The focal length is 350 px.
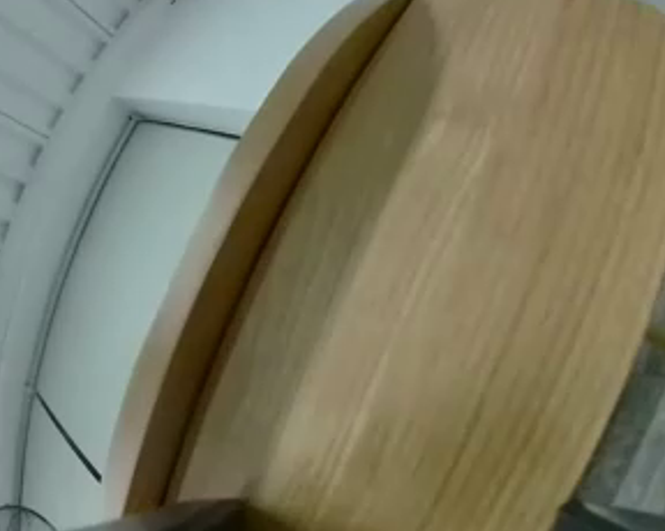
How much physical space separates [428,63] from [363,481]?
13.0 centimetres

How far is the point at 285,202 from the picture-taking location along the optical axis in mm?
111

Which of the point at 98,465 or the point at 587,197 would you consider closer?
the point at 587,197

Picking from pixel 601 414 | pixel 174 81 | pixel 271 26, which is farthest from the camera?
pixel 174 81

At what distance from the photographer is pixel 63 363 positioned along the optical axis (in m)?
1.784

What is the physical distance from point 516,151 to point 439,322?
5.2 centimetres

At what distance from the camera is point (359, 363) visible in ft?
0.291

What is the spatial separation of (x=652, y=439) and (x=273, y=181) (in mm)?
842

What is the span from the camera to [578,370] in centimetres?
6.9

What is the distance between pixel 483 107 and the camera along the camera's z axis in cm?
9.7

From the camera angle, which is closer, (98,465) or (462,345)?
(462,345)

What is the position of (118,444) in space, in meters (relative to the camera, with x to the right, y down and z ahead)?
(-0.072, 0.055, 0.099)

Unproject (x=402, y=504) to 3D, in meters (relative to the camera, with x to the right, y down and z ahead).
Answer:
(0.017, 0.061, 0.076)

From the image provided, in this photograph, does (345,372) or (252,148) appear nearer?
(345,372)

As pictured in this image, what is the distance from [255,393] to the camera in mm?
98

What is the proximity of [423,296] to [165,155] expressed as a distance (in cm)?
205.9

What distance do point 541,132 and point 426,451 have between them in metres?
0.092

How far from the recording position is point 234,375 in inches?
3.99

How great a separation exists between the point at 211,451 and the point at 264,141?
0.096 meters

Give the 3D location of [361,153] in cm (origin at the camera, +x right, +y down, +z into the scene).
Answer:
(0.8, -3.4, 10.7)

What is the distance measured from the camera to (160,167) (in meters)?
1.820

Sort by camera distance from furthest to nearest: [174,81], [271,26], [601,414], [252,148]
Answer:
[174,81] > [271,26] > [252,148] > [601,414]

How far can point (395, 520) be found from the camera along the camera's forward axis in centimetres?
7.5
